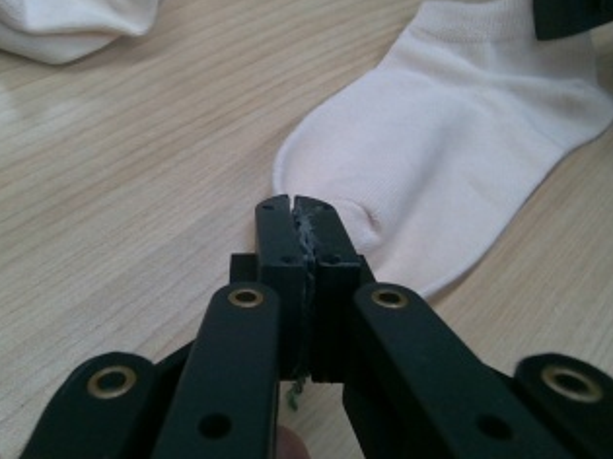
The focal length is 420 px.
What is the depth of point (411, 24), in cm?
19.3
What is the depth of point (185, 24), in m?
0.176
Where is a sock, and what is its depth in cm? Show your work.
Position in the image: (429, 150)
Endpoints: (379, 63), (524, 201)
Span in the image = √((524 - 379)² + (201 - 63)²) = 200 px
Actual span ≈ 8.0 cm
Distance = focal length × actual span / span in the image = 420 × 8.0 / 200 = 16.8 cm
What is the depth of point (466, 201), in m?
0.152
